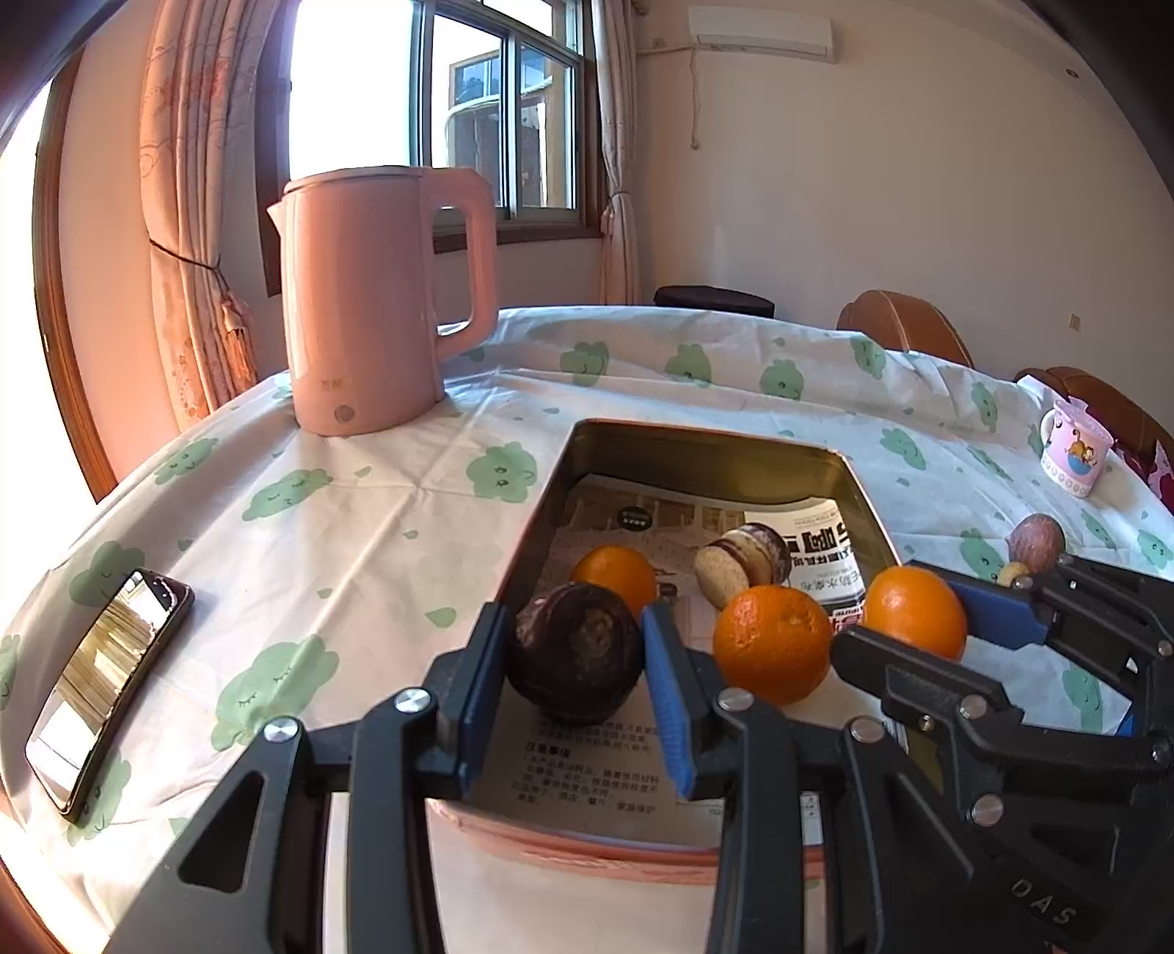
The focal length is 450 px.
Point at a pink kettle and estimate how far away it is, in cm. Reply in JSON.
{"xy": [365, 346], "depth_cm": 29.8}
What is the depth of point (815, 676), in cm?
12.6
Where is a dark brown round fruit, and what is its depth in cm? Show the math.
Pixel: (577, 647)
Edge pixels: (536, 705), (618, 596)
Apparent size = √((618 − 536)² + (705 − 596)²) = 136 px
Real size ≈ 3.5 cm
Depth = focal length × real size ÷ apparent size = 450 × 3.5 ÷ 136 = 11.6 cm
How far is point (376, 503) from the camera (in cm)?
24.5
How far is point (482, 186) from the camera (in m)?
0.28
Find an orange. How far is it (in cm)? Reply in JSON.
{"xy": [772, 634], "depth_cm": 13.1}
